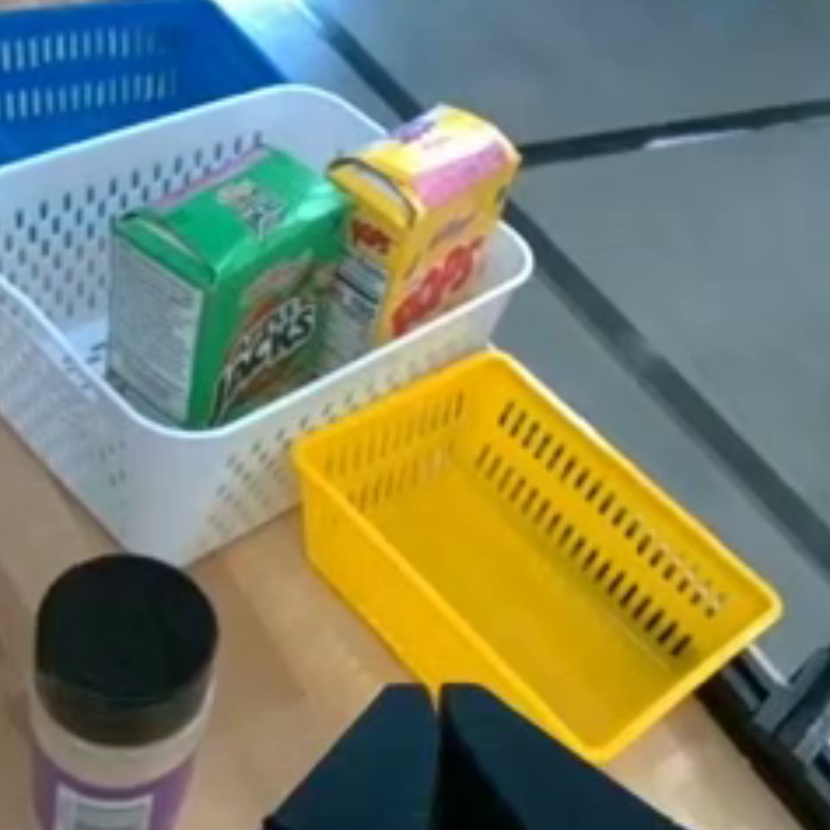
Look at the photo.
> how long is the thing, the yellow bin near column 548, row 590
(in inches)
6.3
